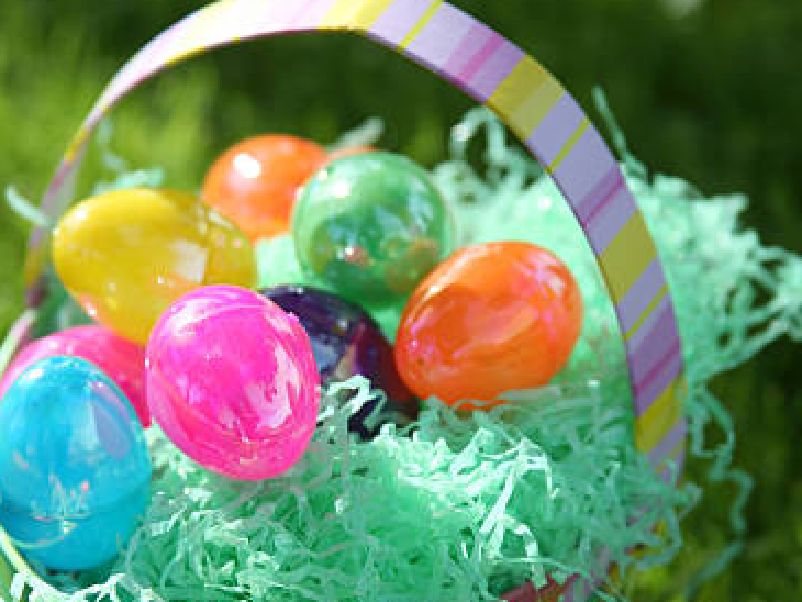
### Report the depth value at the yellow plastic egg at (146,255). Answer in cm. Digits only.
63.2

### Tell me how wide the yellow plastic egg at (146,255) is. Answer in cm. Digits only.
4.5

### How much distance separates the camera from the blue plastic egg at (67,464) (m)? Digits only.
0.583

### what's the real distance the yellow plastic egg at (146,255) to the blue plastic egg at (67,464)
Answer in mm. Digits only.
77

